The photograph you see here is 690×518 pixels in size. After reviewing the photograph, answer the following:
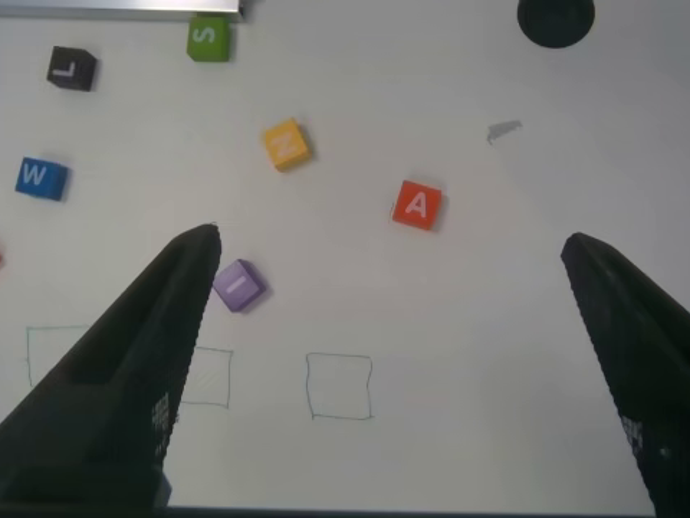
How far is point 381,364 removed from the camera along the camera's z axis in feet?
1.160

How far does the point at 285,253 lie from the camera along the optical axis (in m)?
0.370

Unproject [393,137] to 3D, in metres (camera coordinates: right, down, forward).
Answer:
(0.038, -0.096, 0.369)

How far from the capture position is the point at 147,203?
385mm

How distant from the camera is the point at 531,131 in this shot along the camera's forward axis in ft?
1.176

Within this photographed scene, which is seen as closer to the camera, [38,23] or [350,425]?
[350,425]

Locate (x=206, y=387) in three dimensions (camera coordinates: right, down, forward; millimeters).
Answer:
(-108, 101, 366)

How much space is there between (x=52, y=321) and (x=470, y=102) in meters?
0.381

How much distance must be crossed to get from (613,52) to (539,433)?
297 millimetres

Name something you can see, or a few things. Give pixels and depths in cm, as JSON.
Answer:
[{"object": "block", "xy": [417, 205], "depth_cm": 34.6}]

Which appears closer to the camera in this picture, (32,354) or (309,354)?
(309,354)

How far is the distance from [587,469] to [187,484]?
30.0 cm

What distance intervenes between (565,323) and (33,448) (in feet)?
1.135

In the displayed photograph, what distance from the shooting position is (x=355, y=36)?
0.380m

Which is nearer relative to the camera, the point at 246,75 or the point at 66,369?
the point at 66,369

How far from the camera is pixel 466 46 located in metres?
0.370

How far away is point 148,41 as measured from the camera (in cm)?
39.8

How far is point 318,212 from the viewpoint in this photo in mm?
370
